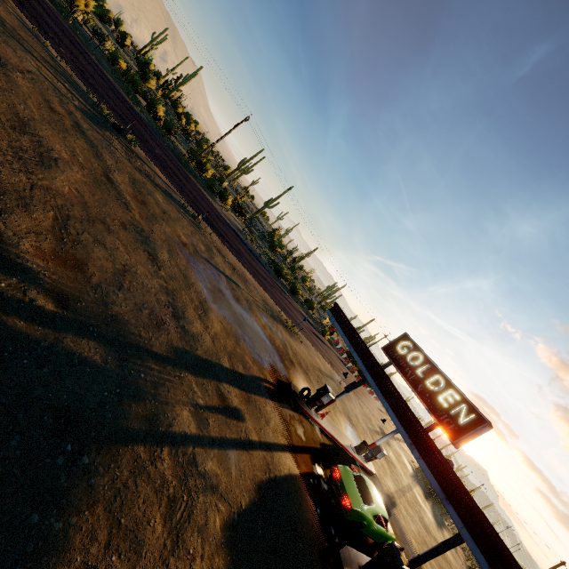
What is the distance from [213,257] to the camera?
17797mm

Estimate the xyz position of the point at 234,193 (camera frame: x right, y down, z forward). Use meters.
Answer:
(-9.76, -17.71, 55.28)

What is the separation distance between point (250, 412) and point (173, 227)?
397 inches

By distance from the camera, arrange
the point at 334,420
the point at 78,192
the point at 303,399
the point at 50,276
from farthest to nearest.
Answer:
1. the point at 334,420
2. the point at 303,399
3. the point at 78,192
4. the point at 50,276

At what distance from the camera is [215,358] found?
34.1ft

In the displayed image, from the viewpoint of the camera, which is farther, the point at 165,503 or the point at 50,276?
the point at 50,276

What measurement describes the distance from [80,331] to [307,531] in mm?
8851

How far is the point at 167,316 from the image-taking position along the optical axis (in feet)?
30.7

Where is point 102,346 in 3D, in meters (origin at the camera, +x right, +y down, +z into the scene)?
(-4.10, 1.39, 6.42)

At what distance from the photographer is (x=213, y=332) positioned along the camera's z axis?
1161 centimetres

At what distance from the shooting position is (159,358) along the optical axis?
25.6ft

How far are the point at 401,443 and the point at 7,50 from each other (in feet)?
178

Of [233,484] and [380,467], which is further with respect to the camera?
[380,467]

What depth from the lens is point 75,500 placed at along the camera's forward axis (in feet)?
14.0

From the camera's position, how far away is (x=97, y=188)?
1064cm

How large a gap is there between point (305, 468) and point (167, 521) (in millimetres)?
7450

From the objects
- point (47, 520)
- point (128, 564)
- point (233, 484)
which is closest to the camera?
point (47, 520)

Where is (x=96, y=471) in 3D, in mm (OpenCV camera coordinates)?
(-3152, 3137, 4770)

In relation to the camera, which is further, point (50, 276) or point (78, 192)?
point (78, 192)

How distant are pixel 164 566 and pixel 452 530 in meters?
45.3

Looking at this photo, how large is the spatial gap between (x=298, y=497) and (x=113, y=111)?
74.3ft

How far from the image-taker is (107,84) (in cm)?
2077

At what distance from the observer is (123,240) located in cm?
992
